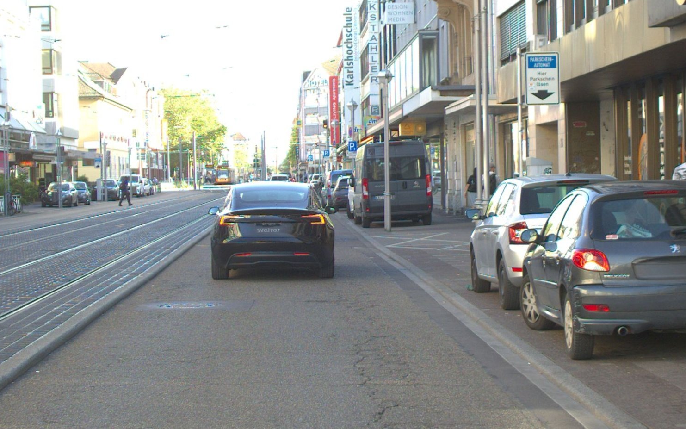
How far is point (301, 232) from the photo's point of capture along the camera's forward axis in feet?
74.2

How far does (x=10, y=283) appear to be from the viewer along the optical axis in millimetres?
22203

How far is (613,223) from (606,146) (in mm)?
22597

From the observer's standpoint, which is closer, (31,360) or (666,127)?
(31,360)

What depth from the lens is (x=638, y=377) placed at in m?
12.0

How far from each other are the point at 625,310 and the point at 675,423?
2611 millimetres

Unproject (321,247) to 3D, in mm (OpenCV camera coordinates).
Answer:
(-303, 466, 22438)

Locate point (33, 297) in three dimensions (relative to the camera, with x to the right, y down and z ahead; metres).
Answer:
(-3.83, 1.01, 19.51)

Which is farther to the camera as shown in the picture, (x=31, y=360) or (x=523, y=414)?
(x=31, y=360)

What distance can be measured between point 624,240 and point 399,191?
30.6m

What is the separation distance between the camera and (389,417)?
1030cm

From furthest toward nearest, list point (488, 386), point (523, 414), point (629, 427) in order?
point (488, 386) > point (523, 414) > point (629, 427)

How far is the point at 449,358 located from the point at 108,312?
4.92 metres

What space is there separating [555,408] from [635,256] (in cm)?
215

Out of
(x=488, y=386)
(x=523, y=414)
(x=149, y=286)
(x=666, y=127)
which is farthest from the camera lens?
(x=666, y=127)

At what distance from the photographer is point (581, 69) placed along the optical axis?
2637cm

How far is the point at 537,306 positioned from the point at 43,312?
5.44 metres

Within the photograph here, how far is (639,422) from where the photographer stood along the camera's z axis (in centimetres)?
998

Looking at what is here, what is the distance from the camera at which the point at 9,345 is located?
543 inches

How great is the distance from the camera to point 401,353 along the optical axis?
46.0 feet

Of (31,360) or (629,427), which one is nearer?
(629,427)

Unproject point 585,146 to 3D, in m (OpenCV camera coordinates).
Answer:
(5.32, -1.49, 34.85)

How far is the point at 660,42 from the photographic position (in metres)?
20.6
